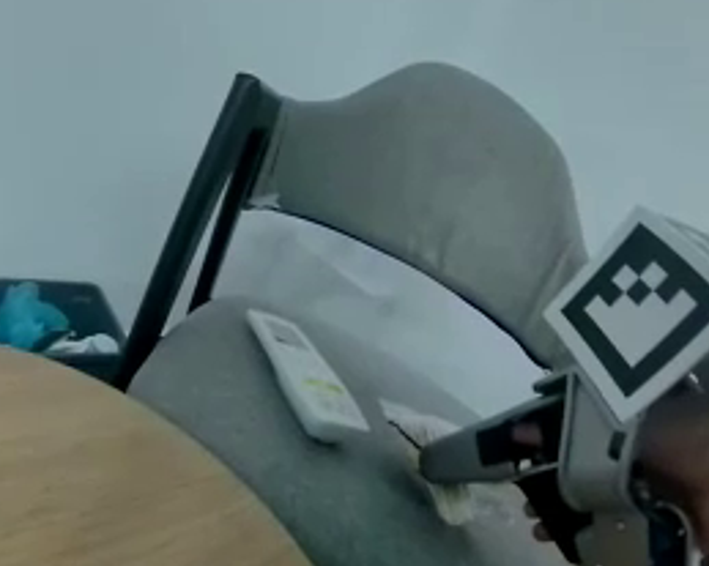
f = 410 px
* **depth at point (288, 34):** 71.2 cm
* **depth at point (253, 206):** 43.3 cm
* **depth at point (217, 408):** 23.6 cm
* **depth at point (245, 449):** 21.5 cm
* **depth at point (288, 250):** 98.9 cm
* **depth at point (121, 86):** 53.9 cm
